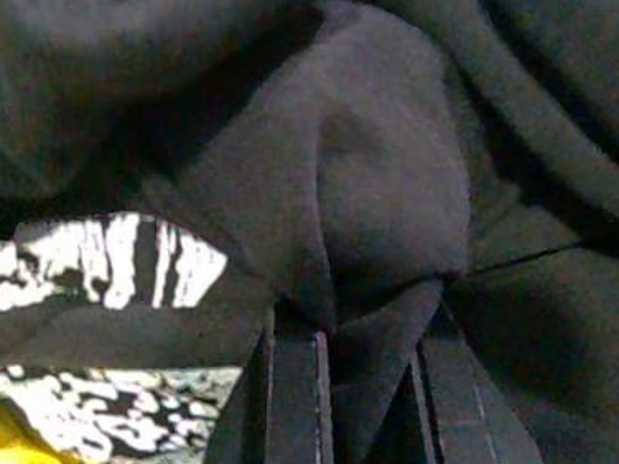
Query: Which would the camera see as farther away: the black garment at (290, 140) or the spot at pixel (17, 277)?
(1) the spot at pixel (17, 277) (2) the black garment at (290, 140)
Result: 1
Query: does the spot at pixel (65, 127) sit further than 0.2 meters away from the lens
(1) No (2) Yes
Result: 1
